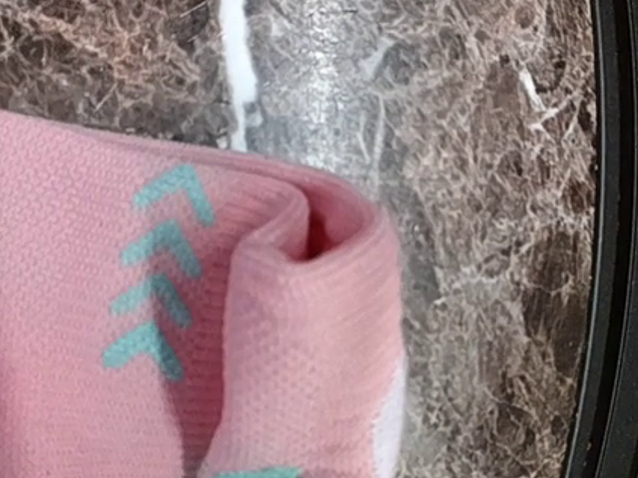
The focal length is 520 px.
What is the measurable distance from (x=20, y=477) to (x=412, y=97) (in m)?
0.105

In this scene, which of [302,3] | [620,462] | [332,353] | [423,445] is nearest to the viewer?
[332,353]

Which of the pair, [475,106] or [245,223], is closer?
[245,223]

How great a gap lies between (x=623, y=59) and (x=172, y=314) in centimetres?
14.1

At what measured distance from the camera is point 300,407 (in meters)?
0.067

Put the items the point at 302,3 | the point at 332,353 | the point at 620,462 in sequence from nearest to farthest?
the point at 332,353
the point at 302,3
the point at 620,462

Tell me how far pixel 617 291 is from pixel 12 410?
0.155 m

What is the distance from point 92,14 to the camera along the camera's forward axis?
0.083m

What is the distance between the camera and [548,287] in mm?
125

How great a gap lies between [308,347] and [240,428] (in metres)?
0.017

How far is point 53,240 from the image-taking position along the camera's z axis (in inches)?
2.89

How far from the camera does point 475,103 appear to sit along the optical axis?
0.368 ft

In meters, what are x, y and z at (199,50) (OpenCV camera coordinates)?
(-0.022, -0.035, 0.090)

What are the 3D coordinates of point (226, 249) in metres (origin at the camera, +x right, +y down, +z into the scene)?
(-0.014, 0.002, 0.081)

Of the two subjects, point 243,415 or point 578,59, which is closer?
point 243,415

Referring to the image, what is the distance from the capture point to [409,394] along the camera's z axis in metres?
0.113

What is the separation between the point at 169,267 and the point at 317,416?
0.108 ft

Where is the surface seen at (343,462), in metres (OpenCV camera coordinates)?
(0.004, 0.033, 0.071)

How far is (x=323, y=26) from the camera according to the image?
0.098m

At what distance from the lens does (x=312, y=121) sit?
10.0 cm

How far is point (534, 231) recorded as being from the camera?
0.122 m

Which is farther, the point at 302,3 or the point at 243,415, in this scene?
the point at 302,3

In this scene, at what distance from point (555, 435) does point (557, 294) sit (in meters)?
0.044
